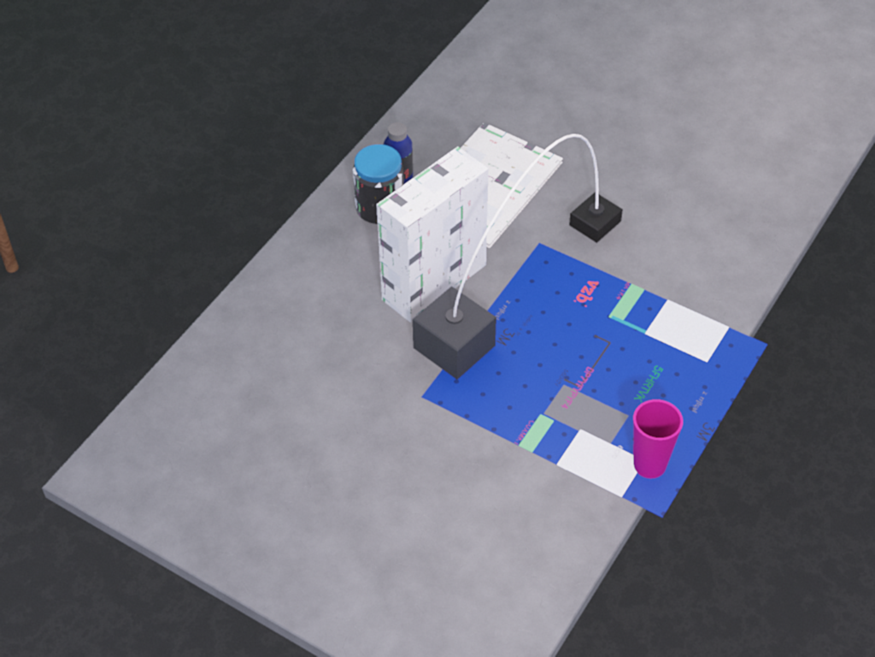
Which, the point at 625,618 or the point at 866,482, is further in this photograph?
the point at 866,482

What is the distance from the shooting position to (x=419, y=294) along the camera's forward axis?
2288 millimetres

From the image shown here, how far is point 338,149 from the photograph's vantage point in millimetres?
3681

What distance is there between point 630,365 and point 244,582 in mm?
657

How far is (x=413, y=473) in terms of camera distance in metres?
2.150

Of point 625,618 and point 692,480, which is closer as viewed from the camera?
point 625,618

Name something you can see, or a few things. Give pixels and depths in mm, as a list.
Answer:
- box (432, 232): 2210 mm

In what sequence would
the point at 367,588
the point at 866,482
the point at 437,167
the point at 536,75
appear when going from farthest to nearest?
the point at 866,482 > the point at 536,75 > the point at 437,167 > the point at 367,588

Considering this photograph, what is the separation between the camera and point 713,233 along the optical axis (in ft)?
7.969

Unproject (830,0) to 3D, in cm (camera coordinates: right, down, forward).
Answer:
(72.2, -60.3, 278.5)

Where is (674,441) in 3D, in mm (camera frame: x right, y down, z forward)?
(325, 155, 2073)

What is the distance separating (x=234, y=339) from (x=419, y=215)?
0.362 metres

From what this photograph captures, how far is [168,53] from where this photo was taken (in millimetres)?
3901

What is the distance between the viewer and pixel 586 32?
8.967 ft

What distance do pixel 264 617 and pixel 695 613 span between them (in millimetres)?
1153

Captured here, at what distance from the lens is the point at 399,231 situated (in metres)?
2.175

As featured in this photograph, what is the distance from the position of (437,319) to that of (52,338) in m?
1.384

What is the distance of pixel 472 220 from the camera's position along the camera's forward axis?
2.277 meters
